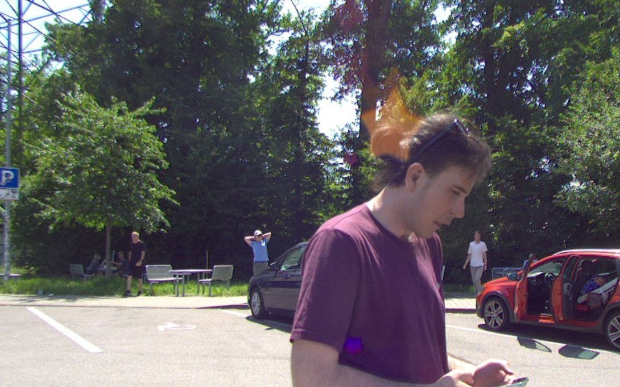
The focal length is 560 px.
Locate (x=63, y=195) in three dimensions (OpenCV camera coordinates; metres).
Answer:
(-7.45, 0.12, 17.80)

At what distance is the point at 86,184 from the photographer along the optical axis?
17.5 metres

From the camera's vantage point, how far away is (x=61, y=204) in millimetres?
18867

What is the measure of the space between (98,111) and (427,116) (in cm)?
1859

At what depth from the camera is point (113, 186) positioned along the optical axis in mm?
18506

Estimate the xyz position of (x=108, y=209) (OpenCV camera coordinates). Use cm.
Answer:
(-637, 55, 1857)

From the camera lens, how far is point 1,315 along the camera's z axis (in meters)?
12.0

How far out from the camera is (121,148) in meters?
19.1

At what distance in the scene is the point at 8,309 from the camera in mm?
13149

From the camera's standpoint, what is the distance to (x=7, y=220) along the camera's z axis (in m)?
31.8

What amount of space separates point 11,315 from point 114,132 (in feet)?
25.1

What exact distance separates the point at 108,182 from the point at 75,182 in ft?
3.16

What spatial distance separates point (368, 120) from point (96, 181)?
1859 centimetres

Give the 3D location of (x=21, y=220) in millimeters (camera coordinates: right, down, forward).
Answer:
(-15361, 1506, 31416)

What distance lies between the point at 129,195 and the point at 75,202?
5.44 feet

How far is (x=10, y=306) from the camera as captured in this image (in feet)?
45.8

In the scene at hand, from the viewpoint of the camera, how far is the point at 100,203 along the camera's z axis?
18952 millimetres
